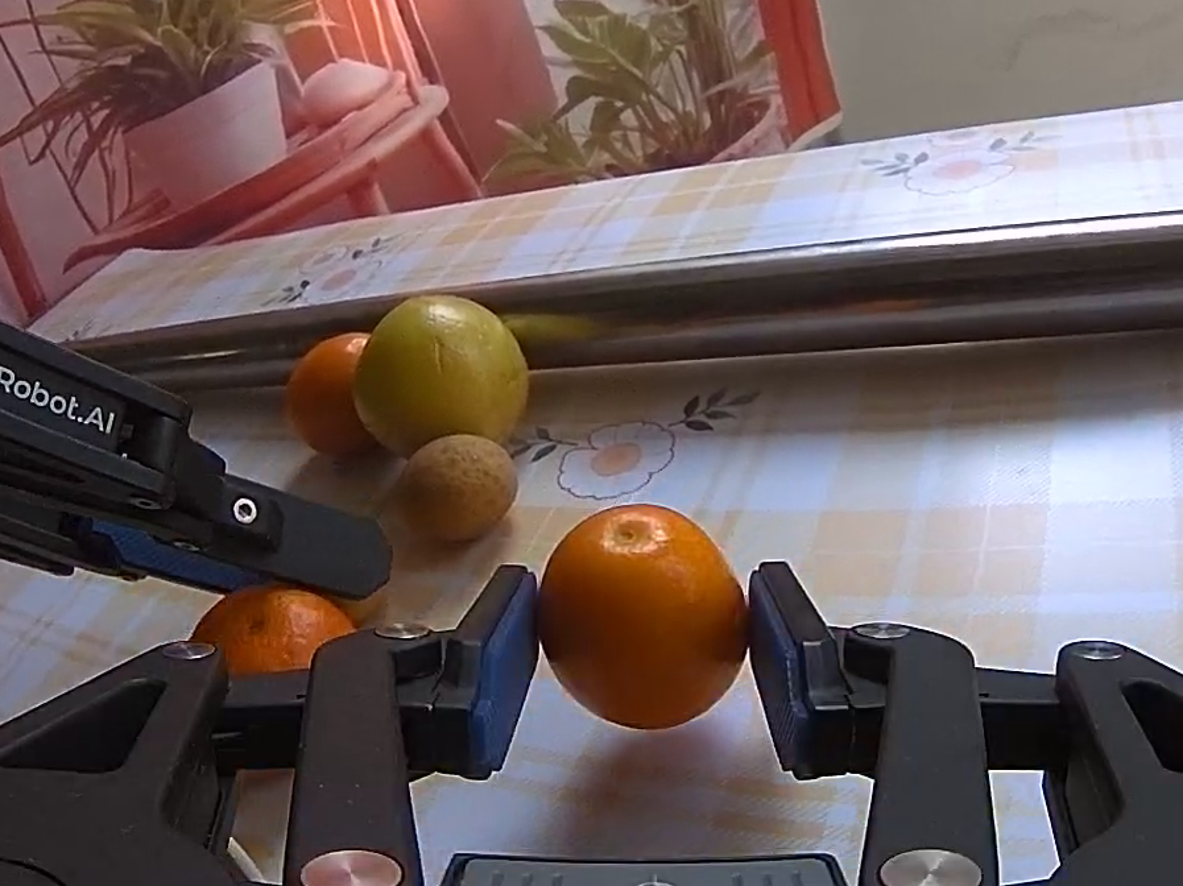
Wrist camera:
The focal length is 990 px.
Question: Looking from the camera, where would a wedge on the yellow fruit at 442,365 stop it from drifting sideways into the orange at 640,621, left or right?
Answer: Right

Question: Coming at the orange at 640,621 from the side opposite the yellow fruit at 442,365: is that the right or left in the camera image?
Answer: Right

Question: Printing this photo line by line beginning at the top, would the orange at 640,621 start printing earlier than the yellow fruit at 442,365?
Answer: No

